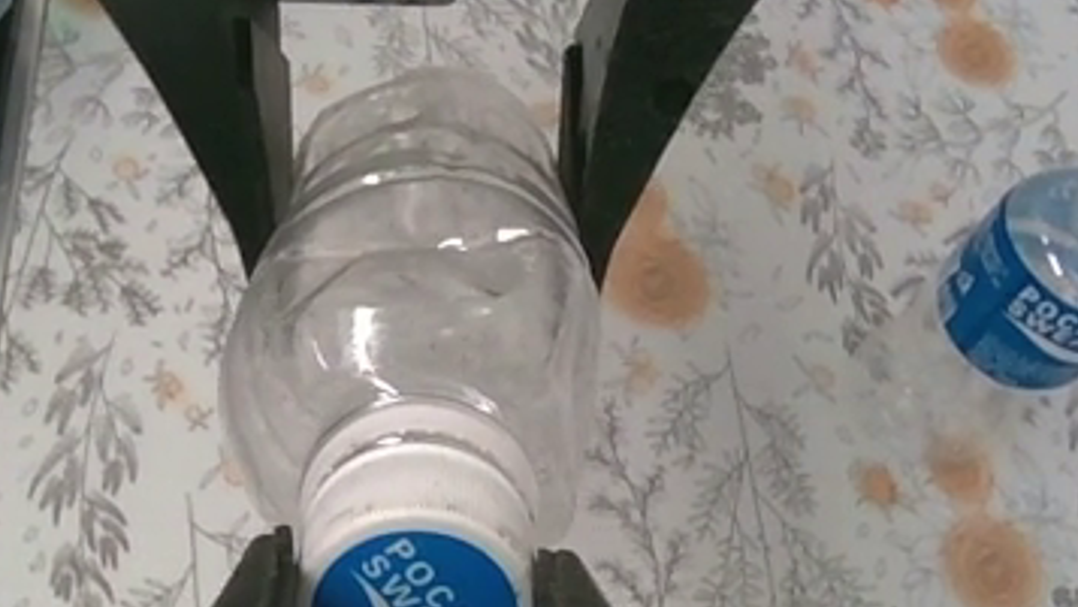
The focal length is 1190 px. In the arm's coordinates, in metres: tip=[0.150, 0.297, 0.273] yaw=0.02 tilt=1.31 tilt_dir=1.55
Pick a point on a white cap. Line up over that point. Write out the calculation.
White cap: at (415, 539)
Going straight down, the gripper lands at: (429, 573)
Gap right in the image: about -0.004 m
Gap up in the image: about -0.001 m
Image right, in the arm's axes = (cos(yaw), sin(yaw)) = (cos(0.02), sin(0.02)) = (1.000, 0.020)
Image up, in the arm's axes = (-sin(yaw), cos(yaw)) = (-0.020, 1.000)
Move = gap right * image right + gap up * image up = -0.004 * (1.000, 0.020) + (-0.001) * (-0.020, 1.000) = (-0.004, -0.001) m
New position = tip + move = (0.150, 0.297) + (-0.004, -0.001) = (0.146, 0.296) m
Length of the move = sqrt((-0.004)^2 + (-0.001)^2) = 0.004 m
Already lined up (within 0.02 m)? 0.004 < 0.02, so yes
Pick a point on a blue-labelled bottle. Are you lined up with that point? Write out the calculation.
Blue-labelled bottle: at (415, 336)
Going straight down, the gripper lands at: (429, 573)
Gap right in the image: about -0.001 m
Gap up in the image: about 0.038 m
Image right, in the arm's axes = (cos(yaw), sin(yaw)) = (cos(0.02), sin(0.02)) = (1.000, 0.020)
Image up, in the arm's axes = (-sin(yaw), cos(yaw)) = (-0.020, 1.000)
Move = gap right * image right + gap up * image up = -0.001 * (1.000, 0.020) + 0.038 * (-0.020, 1.000) = (-0.002, 0.038) m
New position = tip + move = (0.150, 0.297) + (-0.002, 0.038) = (0.148, 0.335) m
Length of the move = sqrt((-0.002)^2 + 0.038^2) = 0.038 m
Lined up (within 0.02 m)? 0.038 >= 0.02, so no
